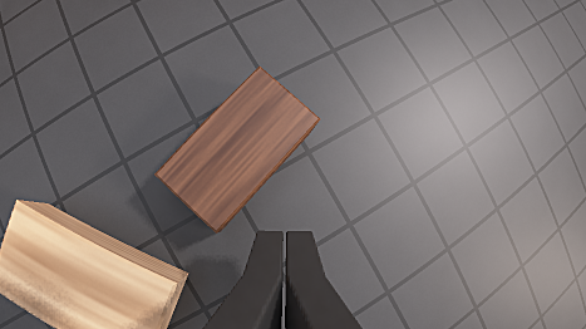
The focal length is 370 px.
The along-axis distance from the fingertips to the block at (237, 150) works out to 0.020m.
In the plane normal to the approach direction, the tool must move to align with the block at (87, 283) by 0.070m to the left and 0.010m down.
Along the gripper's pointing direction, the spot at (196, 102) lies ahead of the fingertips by 0.054m.
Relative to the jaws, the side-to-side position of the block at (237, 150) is 0.017m to the left.
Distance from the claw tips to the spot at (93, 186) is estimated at 0.090m.
